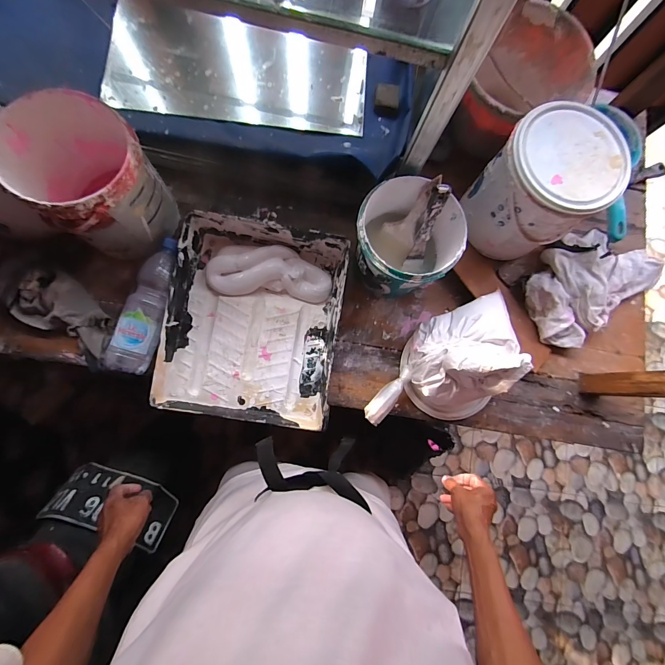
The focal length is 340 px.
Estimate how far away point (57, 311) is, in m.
0.564
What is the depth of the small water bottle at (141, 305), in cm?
57.8
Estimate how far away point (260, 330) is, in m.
0.579
